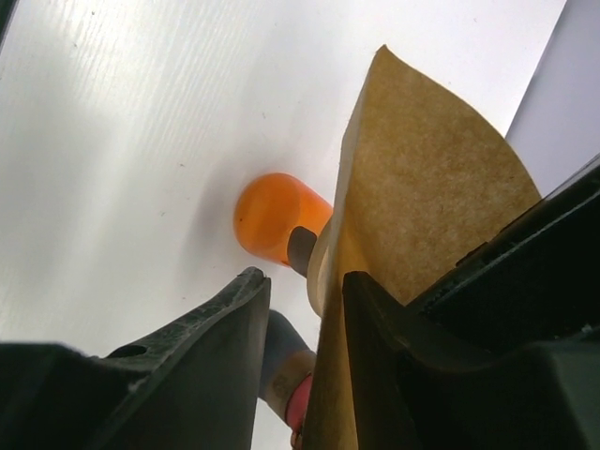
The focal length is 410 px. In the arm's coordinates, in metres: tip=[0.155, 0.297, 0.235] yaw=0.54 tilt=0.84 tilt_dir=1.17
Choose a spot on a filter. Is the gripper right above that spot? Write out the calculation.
Filter: pixel (429, 178)
Where the gripper would land: (110, 156)
Error right in the picture ≈ 0.017 m
Error up in the picture ≈ 0.041 m, after correcting for the viewing angle (in raw pixels, the point is below the landing spot)
Picture right, in the arm's axes = (cos(yaw), sin(yaw)) = (cos(0.54), sin(0.54)) = (0.858, 0.514)
Picture up, in the arm's axes = (-sin(yaw), cos(yaw)) = (-0.514, 0.858)
Move = error right · picture right + error up · picture up = 0.017 · (0.858, 0.514) + 0.041 · (-0.514, 0.858) = (-0.006, 0.044) m
New position = tip + move = (0.155, 0.297) + (-0.006, 0.044) = (0.149, 0.341) m
Distance to move = √((-0.006)² + 0.044²) = 0.044 m
Lined up (within 0.02 m)? 0.044 ≥ 0.02, so no
